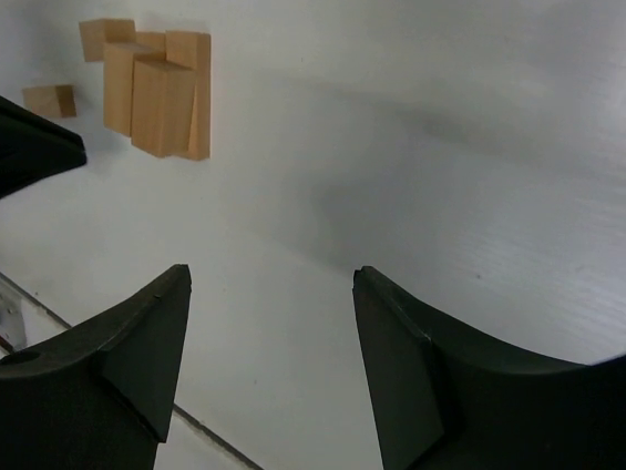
Prompt: In photo terms, if a rope tied to the tan block at (120, 54) is pulled rightwards, does the tan block at (120, 54) move away from the centre or toward the centre?
Response: toward the centre

Prompt: Which side of the tan block at (120, 54) do I put my fingers on to slide it closer to the gripper, left or right, in the camera view?
Response: left

